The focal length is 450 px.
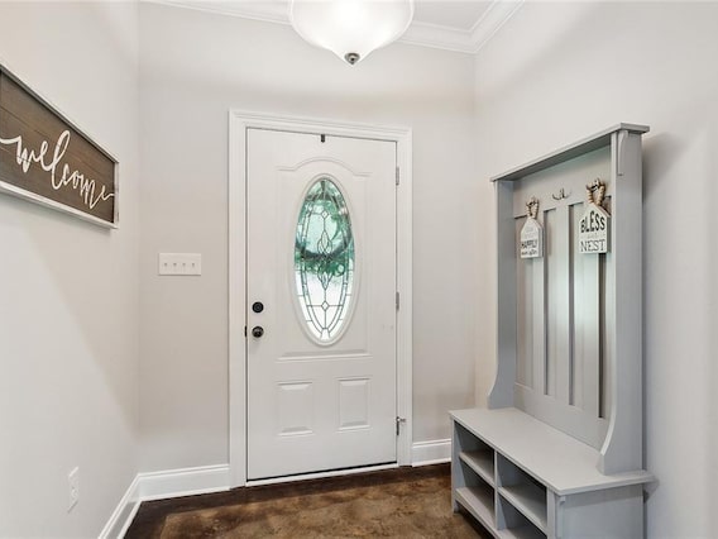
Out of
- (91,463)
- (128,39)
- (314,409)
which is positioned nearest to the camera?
(91,463)

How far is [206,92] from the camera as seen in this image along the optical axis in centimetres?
250

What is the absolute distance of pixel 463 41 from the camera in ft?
9.40

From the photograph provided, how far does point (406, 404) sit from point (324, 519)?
2.75ft

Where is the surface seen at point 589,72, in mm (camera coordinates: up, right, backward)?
(863, 1013, -1980)

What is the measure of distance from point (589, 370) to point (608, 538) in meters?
0.59

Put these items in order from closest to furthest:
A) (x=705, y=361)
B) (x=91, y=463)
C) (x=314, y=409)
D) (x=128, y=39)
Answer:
(x=705, y=361) < (x=91, y=463) < (x=128, y=39) < (x=314, y=409)

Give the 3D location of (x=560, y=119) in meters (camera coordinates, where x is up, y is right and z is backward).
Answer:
(0.72, 0.97, -2.16)

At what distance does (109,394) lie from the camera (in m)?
1.97

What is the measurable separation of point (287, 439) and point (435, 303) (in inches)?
47.4

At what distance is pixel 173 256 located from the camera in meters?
2.45

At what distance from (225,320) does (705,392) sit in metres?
2.15

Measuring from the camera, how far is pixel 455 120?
2.90m

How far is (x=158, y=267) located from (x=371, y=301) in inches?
47.4

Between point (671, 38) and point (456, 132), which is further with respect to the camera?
point (456, 132)

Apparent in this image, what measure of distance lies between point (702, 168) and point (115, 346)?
93.9 inches

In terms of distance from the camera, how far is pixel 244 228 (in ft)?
8.32

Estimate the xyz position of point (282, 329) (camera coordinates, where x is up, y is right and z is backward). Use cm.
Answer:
(-34, -44, -260)

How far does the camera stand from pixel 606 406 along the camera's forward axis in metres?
1.73

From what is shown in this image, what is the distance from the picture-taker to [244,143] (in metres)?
2.54

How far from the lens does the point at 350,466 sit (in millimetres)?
2707

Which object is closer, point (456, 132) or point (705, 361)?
point (705, 361)

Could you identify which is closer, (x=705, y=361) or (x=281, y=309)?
(x=705, y=361)
